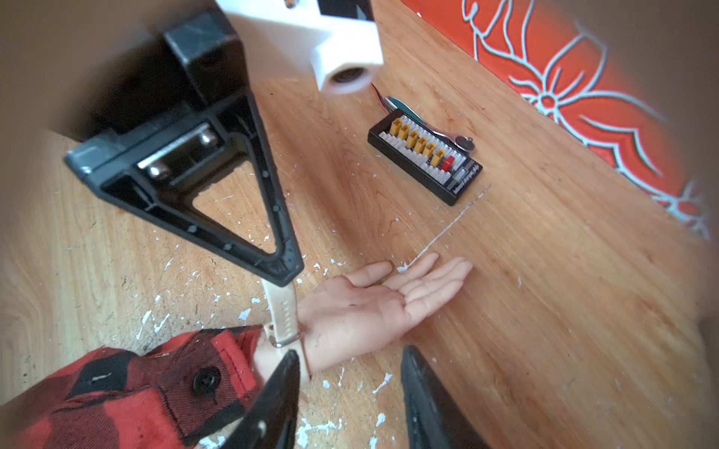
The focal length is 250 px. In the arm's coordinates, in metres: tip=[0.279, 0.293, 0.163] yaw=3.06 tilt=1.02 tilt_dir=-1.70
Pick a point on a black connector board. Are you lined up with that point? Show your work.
Black connector board: pixel (425, 161)
Where the gripper would land, going straight down: (338, 376)
Offset right in the image ≈ 0.103 m
Offset up in the image ≈ 0.224 m
Image right, in the arm's axes = (cos(yaw), sin(yaw)) = (cos(3.06), sin(3.06)) = (-0.997, 0.082)
Image up, in the arm's axes = (-sin(yaw), cos(yaw)) = (-0.082, -0.997)
Move = offset right * image right + offset up * image up = 0.103 * (-0.997, 0.082) + 0.224 * (-0.082, -0.997) = (-0.121, -0.215) m
Goal = tip + move = (0.279, 0.293) + (-0.121, -0.215) = (0.158, 0.078) m
Length of the move = sqrt((-0.121)^2 + (-0.215)^2) = 0.247 m
Lined up (within 0.02 m)? 0.247 >= 0.02, so no
